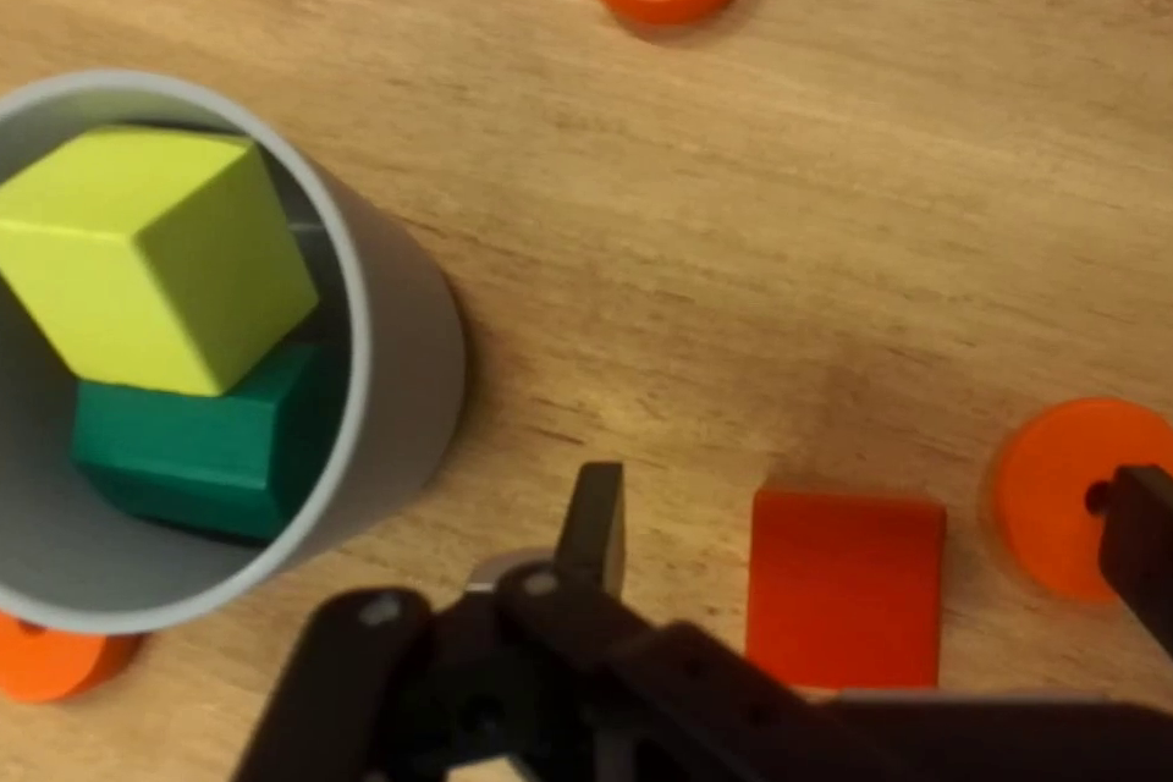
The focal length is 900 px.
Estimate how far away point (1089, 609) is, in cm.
17.3
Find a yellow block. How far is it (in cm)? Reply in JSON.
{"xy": [133, 236], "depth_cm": 12.9}
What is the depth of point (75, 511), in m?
0.164
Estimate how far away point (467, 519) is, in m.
0.190
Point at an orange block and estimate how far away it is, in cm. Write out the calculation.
Pixel: (844, 548)
Opposite edges: (749, 586), (938, 596)
Apparent size = sqrt((938 - 749)^2 + (596 - 586)^2) = 189 px
Real size ≈ 3.1 cm
Depth = focal length * real size / apparent size = 900 * 3.1 / 189 = 14.8 cm
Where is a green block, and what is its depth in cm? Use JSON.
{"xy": [198, 462], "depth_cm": 15.5}
